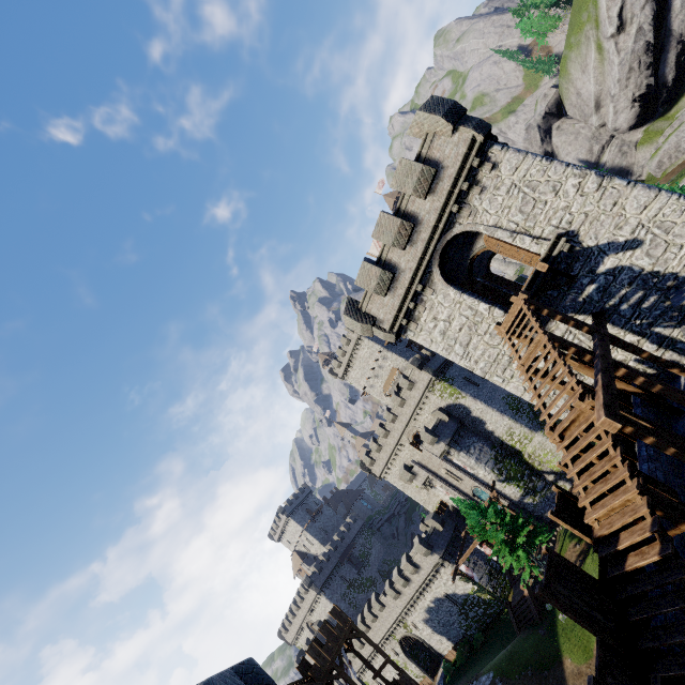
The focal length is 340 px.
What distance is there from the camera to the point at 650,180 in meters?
57.4

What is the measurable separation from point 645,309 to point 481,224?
737 centimetres

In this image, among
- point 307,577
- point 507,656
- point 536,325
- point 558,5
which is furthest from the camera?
point 558,5

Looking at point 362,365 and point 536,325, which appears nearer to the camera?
point 536,325

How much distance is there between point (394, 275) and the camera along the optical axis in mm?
17828

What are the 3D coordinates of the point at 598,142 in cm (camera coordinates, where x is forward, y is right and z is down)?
(6231, 4664, -3632)

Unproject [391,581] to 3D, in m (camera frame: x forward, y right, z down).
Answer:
(48.31, 6.87, 33.74)

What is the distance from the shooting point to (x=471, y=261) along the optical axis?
1745 centimetres

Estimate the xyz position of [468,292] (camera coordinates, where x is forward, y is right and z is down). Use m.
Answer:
(17.00, 6.24, -2.47)

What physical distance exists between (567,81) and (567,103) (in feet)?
11.2

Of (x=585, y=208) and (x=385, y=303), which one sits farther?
(x=385, y=303)

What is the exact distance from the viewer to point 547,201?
568 inches

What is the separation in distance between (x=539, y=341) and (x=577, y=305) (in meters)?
4.94

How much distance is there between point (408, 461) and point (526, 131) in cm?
6764

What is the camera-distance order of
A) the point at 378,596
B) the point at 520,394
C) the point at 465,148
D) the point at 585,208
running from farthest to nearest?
1. the point at 378,596
2. the point at 520,394
3. the point at 465,148
4. the point at 585,208

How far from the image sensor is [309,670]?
29609 mm

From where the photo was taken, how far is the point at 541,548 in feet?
128

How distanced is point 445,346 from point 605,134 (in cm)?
7089

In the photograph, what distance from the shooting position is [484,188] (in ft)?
50.8

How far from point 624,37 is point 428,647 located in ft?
298

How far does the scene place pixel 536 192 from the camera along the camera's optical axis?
14.5 meters

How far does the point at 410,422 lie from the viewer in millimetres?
49531

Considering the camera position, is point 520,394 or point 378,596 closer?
point 520,394
